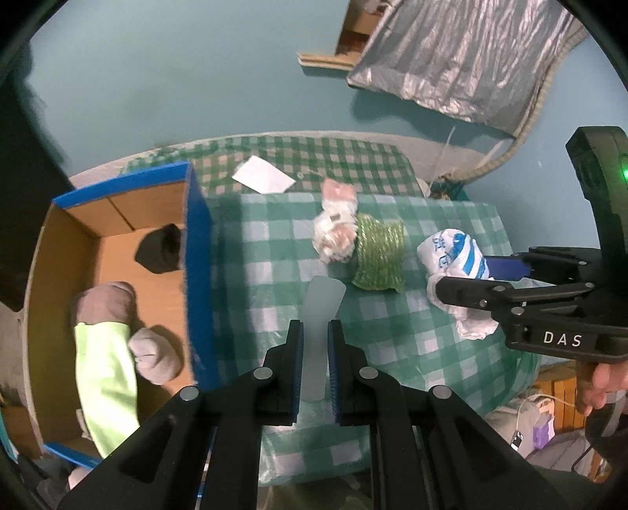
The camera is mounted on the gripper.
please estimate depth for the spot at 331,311 About 133 millimeters.
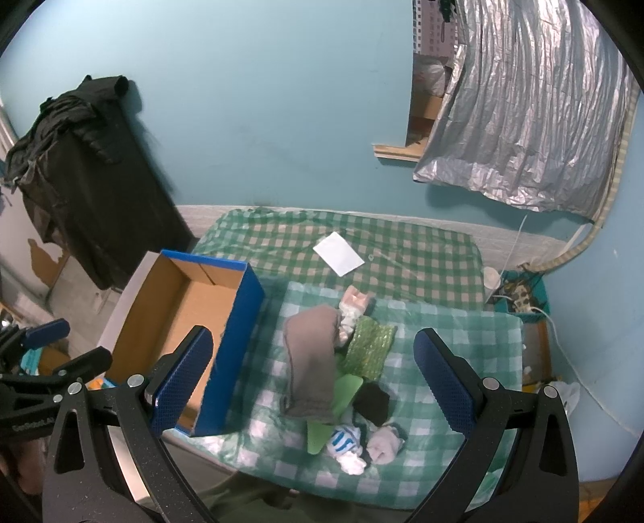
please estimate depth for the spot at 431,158 About 653 millimeters.
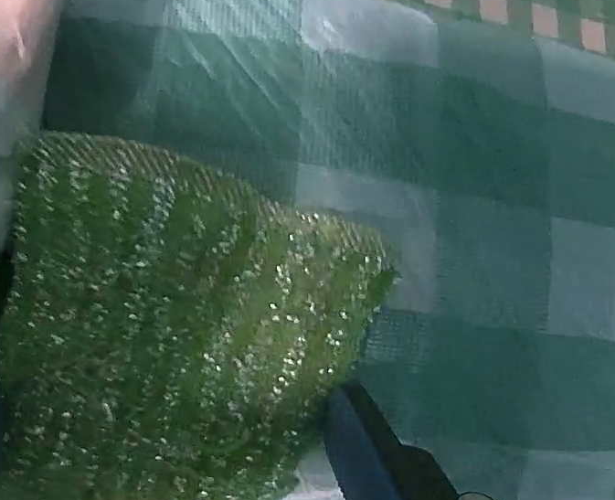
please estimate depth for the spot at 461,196 About 135 millimeters.
